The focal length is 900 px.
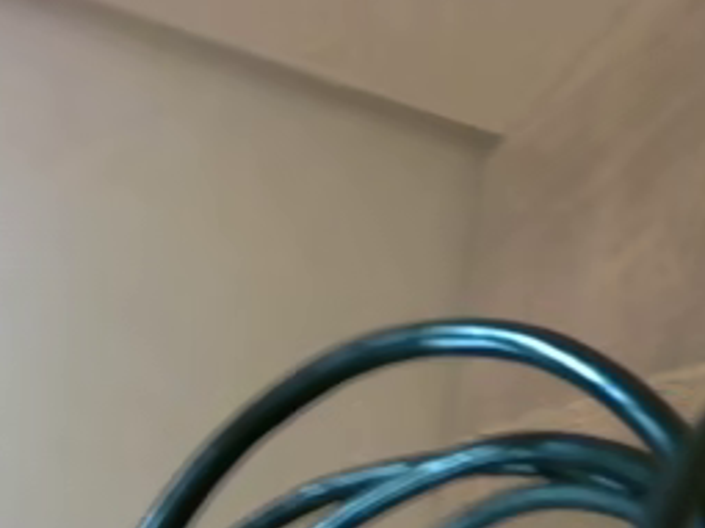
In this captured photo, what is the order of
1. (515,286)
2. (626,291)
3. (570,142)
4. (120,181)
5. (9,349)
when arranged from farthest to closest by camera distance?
1. (120,181)
2. (9,349)
3. (515,286)
4. (570,142)
5. (626,291)

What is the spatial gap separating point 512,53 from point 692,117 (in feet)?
1.067

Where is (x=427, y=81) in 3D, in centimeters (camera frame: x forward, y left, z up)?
(102.6, -8.7, 20.3)

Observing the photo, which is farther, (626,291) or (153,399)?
(153,399)

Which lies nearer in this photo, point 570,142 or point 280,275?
point 570,142

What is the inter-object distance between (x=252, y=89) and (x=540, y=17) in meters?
0.380

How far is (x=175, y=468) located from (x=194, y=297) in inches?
7.44

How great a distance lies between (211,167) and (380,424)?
0.351 m

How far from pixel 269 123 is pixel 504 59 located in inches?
11.82

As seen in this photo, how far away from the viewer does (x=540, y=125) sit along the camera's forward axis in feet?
3.189

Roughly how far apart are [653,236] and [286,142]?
1.797 feet

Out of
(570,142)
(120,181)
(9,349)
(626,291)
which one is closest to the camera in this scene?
(626,291)

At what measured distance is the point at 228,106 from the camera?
1100 millimetres

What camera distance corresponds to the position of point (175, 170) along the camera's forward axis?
3.514ft

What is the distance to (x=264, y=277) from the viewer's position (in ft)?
3.471

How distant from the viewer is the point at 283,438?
1018mm

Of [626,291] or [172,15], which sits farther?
[172,15]

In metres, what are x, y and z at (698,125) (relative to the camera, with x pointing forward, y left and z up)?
(0.632, -0.251, 0.102)

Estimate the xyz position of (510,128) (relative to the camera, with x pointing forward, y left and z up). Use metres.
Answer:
(1.071, -0.189, 0.161)

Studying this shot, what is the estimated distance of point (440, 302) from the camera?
1.088 meters

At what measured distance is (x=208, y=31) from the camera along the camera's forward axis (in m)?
1.038

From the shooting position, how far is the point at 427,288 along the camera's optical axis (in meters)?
1.089

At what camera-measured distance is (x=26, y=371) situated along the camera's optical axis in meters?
0.991
